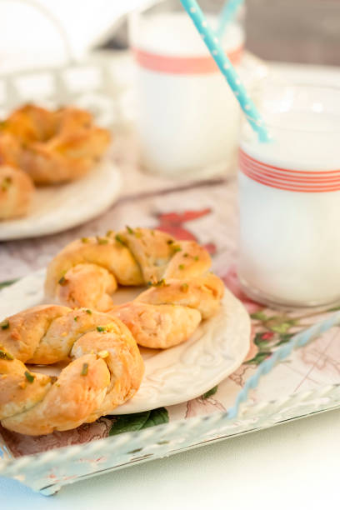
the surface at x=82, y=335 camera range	53.2 cm.
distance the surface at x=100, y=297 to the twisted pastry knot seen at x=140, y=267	3.7 cm.
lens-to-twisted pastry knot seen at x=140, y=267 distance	60.1 cm.
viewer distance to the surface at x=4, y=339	52.8 cm.
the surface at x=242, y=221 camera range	62.4 cm.
